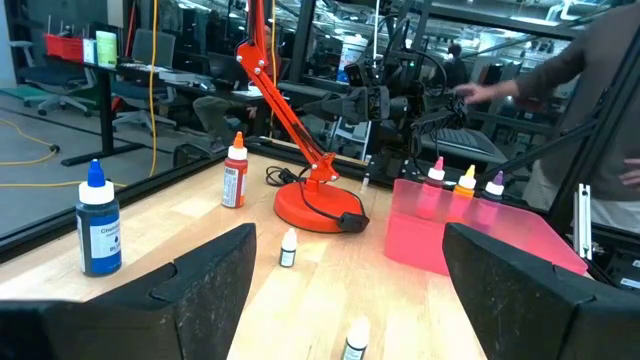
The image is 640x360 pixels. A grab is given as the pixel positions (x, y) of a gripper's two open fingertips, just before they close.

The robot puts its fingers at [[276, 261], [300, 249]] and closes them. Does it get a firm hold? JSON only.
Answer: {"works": true}

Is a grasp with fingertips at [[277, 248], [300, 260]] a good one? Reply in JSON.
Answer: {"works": true}

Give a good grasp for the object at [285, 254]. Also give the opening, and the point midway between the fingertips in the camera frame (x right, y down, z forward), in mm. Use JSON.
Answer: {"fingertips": [[275, 248], [301, 261]], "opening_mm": 40, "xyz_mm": [-44, 91, 409]}

